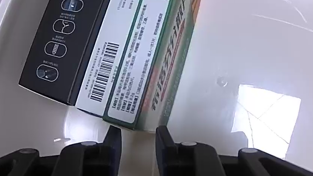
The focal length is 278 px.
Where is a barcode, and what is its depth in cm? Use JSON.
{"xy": [104, 72], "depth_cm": 16.2}
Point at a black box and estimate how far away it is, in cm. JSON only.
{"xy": [72, 18], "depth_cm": 17.0}
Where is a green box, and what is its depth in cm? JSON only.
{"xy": [162, 25], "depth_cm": 14.8}
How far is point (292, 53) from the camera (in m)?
0.20
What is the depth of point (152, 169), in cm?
20.4
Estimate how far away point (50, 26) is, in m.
0.17
